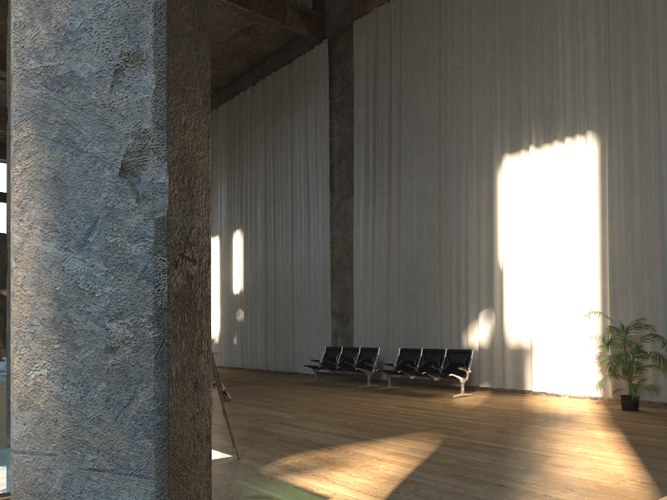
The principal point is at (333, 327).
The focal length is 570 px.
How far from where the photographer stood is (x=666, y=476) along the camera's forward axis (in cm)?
445

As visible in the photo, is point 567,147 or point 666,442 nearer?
point 666,442

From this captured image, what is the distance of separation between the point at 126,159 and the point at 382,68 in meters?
13.3

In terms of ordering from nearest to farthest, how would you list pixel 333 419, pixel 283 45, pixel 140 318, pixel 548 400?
pixel 140 318, pixel 333 419, pixel 548 400, pixel 283 45

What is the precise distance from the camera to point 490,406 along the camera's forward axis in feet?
28.7

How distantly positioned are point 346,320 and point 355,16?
7.48 meters

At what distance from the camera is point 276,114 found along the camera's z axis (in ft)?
53.7

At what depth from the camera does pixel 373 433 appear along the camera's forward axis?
641 centimetres

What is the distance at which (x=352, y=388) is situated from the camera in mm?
11802

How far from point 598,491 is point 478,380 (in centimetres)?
721

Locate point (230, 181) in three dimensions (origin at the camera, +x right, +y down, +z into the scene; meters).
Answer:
(-3.28, -4.68, 18.32)

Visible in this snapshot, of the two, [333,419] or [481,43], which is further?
[481,43]

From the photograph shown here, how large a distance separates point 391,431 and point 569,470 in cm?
225

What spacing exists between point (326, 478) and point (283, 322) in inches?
466

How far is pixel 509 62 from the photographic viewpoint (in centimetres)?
1058

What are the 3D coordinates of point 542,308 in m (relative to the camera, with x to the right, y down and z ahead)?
(3.69, -0.34, 10.08)

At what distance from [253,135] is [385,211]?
6495 mm

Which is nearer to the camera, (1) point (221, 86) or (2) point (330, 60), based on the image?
(2) point (330, 60)

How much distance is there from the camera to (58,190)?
1129 mm

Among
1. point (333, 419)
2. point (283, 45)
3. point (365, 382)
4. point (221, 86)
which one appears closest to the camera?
point (333, 419)

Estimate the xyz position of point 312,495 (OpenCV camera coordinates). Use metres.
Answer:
(-0.14, 1.17, 3.98)

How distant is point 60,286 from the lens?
3.70 feet

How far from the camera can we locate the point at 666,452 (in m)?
5.31
